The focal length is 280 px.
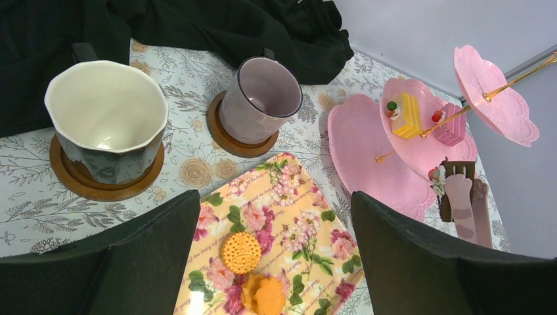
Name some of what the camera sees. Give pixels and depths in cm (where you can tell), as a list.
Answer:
- cream-lined dark mug [104,121]: 28.7 cm
- round biscuit [240,251]: 32.8 cm
- mauve-grey mug [260,99]
- flower biscuit [265,296]: 30.1 cm
- yellow cake [407,114]: 40.7 cm
- floral napkin [296,216]: 39.7 cm

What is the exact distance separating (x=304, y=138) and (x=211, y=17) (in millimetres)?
242

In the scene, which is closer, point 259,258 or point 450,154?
point 259,258

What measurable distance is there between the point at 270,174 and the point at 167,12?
27.3 cm

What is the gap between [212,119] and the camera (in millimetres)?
386

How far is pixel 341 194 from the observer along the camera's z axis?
18.08 inches

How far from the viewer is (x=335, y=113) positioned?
1.654ft

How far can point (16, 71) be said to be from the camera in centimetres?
27.8

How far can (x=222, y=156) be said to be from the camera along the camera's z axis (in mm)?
384

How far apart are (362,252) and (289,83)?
0.939 ft

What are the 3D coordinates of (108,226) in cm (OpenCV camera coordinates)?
(-17.8, 6.8, 28.9)

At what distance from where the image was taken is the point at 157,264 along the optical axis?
0.318 feet

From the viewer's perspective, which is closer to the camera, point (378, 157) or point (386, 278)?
point (386, 278)

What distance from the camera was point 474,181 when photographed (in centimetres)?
31.9

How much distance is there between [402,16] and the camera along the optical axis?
603mm

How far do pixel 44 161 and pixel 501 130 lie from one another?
0.508 m

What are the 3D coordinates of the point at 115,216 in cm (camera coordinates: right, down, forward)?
(-17.4, 5.9, 29.6)

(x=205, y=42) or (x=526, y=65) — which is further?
(x=526, y=65)
